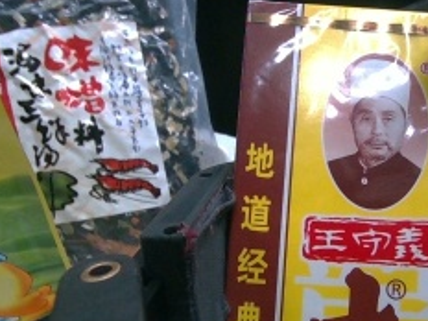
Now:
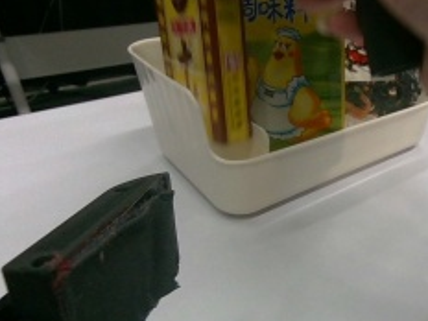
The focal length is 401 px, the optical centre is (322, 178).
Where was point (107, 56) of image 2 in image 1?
out of view
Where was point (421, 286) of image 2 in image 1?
out of view
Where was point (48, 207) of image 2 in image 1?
out of view
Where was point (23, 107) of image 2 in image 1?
out of view
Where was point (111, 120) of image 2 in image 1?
out of view
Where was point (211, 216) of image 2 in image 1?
out of view
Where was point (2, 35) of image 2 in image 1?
out of view
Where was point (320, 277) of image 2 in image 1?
out of view
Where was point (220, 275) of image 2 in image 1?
out of view
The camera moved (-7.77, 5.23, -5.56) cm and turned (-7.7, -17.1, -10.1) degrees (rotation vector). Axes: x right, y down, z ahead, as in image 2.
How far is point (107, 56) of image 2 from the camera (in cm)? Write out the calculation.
Match in image 1: out of view, so can't triangulate
Depth ~ 155.2 cm
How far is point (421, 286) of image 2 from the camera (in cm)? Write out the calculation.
Match in image 1: out of view, so can't triangulate
Depth ~ 23.6 cm
